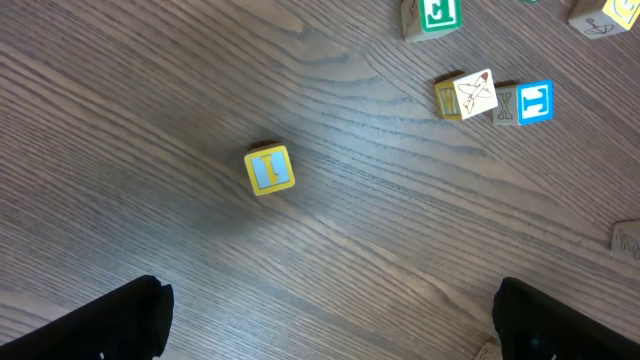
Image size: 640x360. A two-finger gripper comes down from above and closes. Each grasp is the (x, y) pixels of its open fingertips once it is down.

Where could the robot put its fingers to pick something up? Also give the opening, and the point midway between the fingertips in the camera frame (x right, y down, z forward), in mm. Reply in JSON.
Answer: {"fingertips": [[237, 174], [302, 155]], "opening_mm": 51, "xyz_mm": [-39, -12, 247]}

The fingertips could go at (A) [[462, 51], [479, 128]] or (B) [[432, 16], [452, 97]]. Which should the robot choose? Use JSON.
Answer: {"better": "A", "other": "finger_hits_object"}

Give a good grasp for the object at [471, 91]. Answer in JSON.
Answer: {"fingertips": [[450, 60], [470, 125]]}

